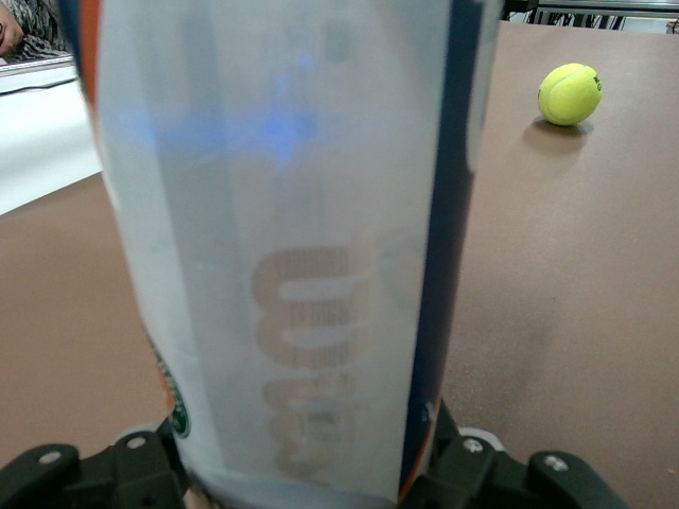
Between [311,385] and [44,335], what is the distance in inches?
10.24

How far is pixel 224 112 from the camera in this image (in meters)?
0.06

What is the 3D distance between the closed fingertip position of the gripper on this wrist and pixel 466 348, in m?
0.12

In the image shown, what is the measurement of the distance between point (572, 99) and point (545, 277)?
0.28 m

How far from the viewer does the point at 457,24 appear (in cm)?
6.1

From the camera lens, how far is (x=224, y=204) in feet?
0.22

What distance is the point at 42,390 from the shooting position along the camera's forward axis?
0.760ft

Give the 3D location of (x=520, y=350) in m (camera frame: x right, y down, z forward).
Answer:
(0.105, 0.054, 0.241)

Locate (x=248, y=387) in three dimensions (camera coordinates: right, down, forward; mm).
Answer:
(-20, 27, 85)

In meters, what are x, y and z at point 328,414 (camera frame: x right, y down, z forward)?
(-0.003, 0.033, 0.088)

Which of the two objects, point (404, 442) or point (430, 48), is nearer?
point (430, 48)

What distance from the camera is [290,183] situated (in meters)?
0.07

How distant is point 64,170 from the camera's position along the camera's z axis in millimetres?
470

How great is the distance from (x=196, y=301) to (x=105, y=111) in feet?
0.12

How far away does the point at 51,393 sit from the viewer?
23.0 centimetres

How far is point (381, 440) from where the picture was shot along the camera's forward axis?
0.306ft

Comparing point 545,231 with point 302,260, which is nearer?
point 302,260

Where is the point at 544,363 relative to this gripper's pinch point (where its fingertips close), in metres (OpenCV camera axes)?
(0.126, -0.003, 0.069)

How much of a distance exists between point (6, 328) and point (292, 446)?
0.28m

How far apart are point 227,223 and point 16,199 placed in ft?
1.55

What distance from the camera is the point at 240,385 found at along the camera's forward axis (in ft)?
0.28

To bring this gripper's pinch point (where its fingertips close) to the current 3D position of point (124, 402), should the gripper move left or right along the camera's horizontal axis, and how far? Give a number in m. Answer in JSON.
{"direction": "left", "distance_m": 0.109}

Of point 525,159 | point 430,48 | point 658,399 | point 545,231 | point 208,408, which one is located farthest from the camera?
point 525,159

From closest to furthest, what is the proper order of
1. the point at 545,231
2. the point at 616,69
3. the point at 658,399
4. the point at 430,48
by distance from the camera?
the point at 430,48
the point at 658,399
the point at 545,231
the point at 616,69

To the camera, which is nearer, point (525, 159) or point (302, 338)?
point (302, 338)

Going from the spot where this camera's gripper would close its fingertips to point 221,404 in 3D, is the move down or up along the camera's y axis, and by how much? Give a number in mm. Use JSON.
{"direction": "up", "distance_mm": 31}
